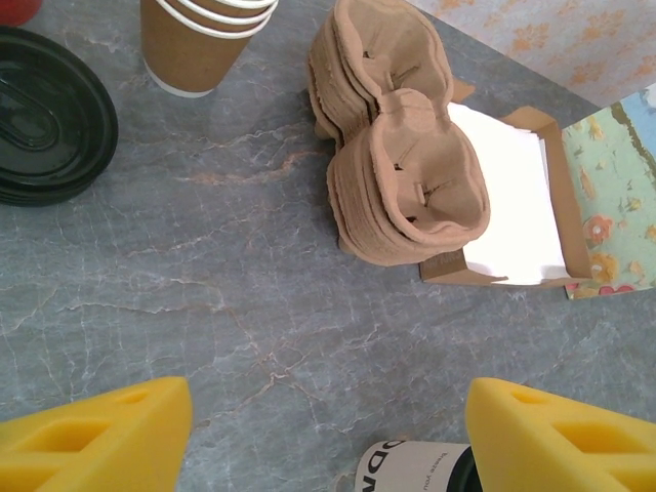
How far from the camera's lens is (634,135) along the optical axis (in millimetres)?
442

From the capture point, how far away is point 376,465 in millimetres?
300

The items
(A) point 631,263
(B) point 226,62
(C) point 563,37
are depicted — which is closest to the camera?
(B) point 226,62

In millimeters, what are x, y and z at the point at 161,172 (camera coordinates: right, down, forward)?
(-122, -56, 304)

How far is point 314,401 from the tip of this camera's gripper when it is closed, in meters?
0.24

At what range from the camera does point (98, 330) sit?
0.26 m

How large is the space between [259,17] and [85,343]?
0.769ft

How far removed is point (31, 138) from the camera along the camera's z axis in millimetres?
229

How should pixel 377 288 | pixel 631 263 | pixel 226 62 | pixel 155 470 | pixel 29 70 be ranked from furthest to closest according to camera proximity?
pixel 631 263, pixel 377 288, pixel 226 62, pixel 29 70, pixel 155 470

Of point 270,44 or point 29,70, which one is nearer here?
point 29,70

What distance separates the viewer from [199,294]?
29.4 centimetres

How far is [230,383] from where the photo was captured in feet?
0.95

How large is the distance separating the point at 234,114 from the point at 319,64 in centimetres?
8.4

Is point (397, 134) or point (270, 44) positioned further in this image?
point (270, 44)

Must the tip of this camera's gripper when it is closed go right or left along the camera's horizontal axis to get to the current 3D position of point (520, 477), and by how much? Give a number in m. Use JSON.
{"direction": "right", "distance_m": 0.033}

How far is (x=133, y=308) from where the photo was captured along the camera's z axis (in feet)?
0.89

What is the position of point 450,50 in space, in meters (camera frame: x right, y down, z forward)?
(0.170, -0.262, 0.534)

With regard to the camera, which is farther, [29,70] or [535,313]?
[535,313]

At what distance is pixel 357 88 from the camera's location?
29.6 centimetres

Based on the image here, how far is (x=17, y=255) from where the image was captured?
0.25 metres

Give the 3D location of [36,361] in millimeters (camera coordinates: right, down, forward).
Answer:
(-171, 68, 238)

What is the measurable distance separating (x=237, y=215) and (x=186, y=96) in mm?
108

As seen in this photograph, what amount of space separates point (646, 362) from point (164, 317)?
0.65 m

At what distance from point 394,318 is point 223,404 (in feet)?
0.56

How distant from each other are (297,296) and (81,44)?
253 mm

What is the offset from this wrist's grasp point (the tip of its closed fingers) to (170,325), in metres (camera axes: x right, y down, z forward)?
(-0.107, 0.020, 0.186)

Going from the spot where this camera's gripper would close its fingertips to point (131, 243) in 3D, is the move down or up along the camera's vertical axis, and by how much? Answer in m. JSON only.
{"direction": "up", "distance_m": 0.037}
